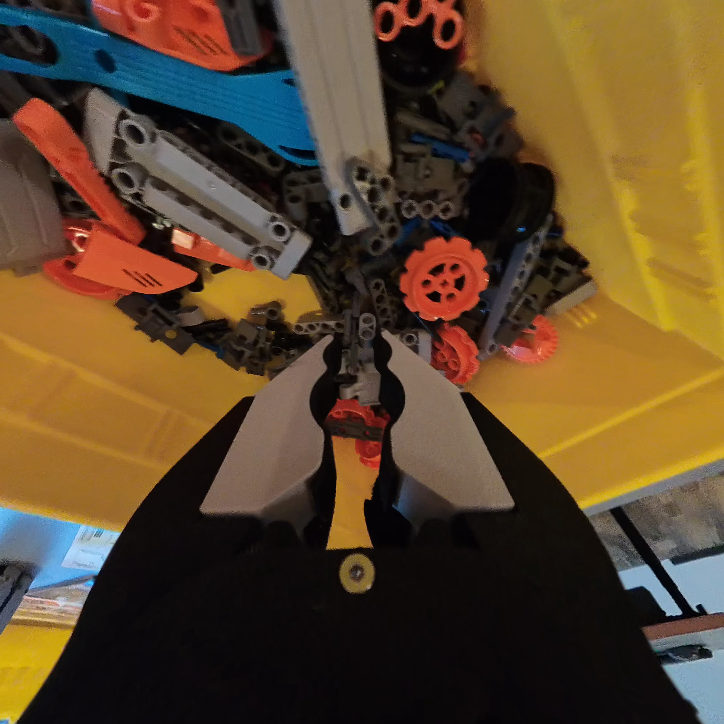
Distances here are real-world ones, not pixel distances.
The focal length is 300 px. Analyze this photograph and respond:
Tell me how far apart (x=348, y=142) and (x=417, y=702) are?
0.130 m

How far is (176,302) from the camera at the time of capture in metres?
0.160

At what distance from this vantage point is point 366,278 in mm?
144

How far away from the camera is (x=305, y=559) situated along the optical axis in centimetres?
5.2

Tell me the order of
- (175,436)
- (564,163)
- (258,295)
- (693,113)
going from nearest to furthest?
(693,113) < (564,163) < (175,436) < (258,295)

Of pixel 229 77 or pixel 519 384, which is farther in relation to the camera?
pixel 519 384

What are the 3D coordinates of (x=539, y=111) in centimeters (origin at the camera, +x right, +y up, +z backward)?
(5.9, 8.4, -10.1)

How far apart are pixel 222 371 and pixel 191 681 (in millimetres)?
159

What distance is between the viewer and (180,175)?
0.105 meters

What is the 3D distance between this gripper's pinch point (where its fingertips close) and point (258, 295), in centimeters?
6.1

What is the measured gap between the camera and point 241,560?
5.2 cm

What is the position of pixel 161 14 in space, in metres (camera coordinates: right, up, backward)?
(-0.052, 0.090, -0.079)

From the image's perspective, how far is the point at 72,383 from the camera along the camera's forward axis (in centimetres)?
12.6

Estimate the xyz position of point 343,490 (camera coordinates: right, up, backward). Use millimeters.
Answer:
(-12, -87, -205)

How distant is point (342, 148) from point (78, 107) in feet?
0.275

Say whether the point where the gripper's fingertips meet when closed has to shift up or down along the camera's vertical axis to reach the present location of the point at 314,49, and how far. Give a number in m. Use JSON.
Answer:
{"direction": "up", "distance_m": 0.072}

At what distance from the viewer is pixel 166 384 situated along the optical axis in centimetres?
15.4

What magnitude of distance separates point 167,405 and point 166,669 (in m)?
0.131

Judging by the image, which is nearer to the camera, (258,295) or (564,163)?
(564,163)

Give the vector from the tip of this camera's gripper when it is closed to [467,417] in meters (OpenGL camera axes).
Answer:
(0.032, -0.029, 0.067)

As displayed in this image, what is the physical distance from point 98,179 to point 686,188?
17.7cm

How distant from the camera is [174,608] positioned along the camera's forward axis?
46 mm

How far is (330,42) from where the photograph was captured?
0.273ft

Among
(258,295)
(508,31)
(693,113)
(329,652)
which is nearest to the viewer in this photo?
(329,652)

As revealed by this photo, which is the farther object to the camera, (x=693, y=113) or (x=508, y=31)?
(x=508, y=31)

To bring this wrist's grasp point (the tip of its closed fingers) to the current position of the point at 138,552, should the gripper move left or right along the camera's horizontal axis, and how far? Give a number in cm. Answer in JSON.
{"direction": "left", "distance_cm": 4.0}

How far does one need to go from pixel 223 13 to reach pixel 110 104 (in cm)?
4.1
